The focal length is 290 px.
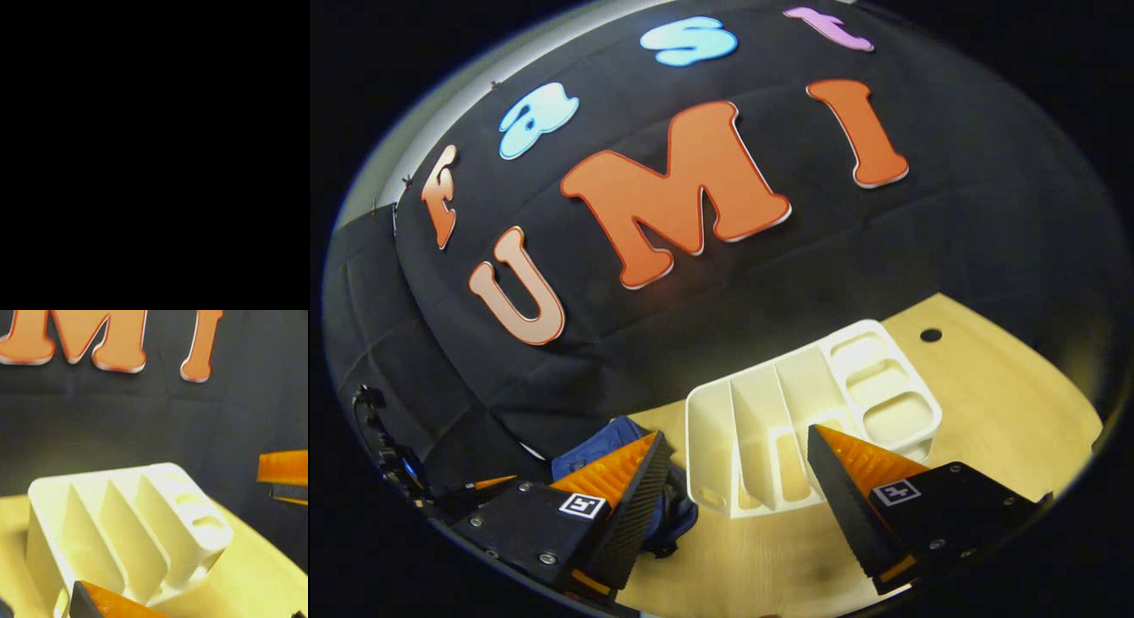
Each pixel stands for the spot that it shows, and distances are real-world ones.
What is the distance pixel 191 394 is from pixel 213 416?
0.583 feet

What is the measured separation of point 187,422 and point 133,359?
0.331 metres

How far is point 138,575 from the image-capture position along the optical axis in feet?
1.675

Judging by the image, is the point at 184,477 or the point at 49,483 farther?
the point at 184,477

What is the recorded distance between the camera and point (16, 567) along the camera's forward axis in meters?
0.476

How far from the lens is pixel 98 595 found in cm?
12.4

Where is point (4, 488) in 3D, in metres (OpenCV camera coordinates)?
(-0.372, 0.073, 0.635)

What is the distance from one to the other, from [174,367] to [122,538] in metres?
0.519

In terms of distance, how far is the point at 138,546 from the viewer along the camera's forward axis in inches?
20.02

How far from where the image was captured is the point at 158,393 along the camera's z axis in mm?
775

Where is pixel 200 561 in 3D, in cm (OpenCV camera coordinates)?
(10.4, 19.3, 50.8)

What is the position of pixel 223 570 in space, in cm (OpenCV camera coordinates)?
(20.4, 27.7, 66.2)

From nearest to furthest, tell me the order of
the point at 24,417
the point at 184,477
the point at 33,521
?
1. the point at 33,521
2. the point at 24,417
3. the point at 184,477

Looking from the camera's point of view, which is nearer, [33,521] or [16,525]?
[33,521]

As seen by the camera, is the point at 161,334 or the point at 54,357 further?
the point at 161,334

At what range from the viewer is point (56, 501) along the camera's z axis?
511mm

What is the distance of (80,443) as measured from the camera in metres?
0.702

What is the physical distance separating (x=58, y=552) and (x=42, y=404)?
0.362m

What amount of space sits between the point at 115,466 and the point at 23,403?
0.385 meters

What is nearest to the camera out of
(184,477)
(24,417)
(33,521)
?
(33,521)

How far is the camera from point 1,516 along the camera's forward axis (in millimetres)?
585

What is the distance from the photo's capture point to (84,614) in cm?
11.5

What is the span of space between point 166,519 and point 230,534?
14.4 centimetres
